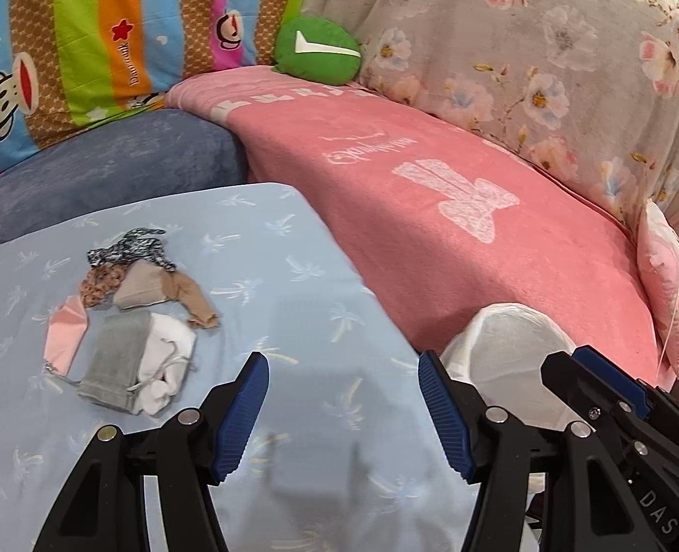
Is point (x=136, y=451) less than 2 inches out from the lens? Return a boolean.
False
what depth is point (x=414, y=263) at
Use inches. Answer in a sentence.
It's roughly 18.6 inches from the lens.
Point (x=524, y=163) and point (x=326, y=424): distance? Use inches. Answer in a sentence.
My estimate is 39.2 inches.
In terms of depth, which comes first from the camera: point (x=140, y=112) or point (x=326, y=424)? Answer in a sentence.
Point (x=326, y=424) is in front.
